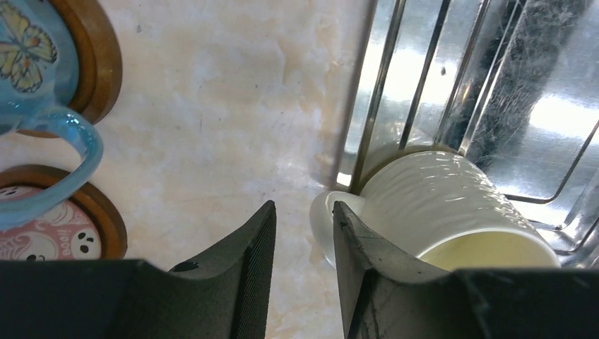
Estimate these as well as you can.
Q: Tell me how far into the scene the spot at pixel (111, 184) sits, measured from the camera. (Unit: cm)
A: about 22.8 cm
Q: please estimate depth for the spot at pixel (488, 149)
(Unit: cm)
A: about 21.7 cm
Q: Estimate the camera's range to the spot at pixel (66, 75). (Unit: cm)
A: about 16.9 cm
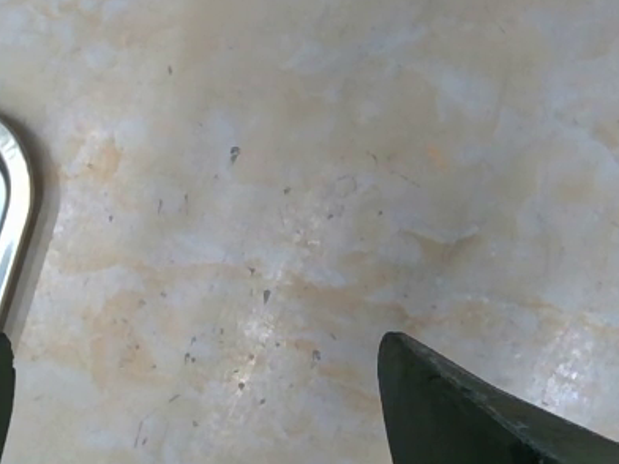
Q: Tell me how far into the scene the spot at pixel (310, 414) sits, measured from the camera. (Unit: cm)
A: about 26.1 cm
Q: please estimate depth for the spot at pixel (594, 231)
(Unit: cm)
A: about 24.2 cm
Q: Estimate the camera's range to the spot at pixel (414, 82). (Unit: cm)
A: about 25.5 cm
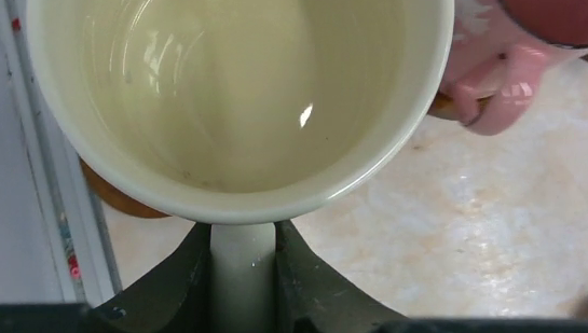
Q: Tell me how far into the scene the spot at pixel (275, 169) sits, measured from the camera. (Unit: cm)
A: about 13.0 cm
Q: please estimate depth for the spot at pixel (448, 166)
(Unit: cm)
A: about 36.5 cm
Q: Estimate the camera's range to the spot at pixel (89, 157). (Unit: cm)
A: about 9.1 cm
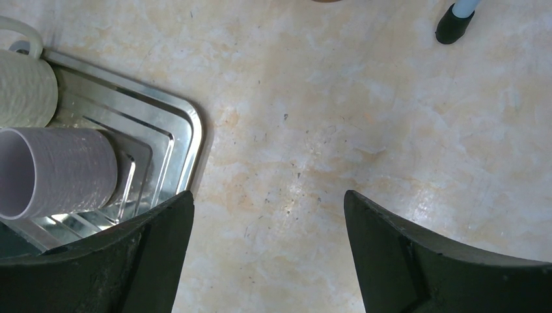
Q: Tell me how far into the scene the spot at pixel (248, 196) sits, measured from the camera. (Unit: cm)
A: about 28.4 cm
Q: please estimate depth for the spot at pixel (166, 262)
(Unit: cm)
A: about 10.9 cm
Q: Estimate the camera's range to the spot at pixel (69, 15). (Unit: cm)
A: about 36.8 cm
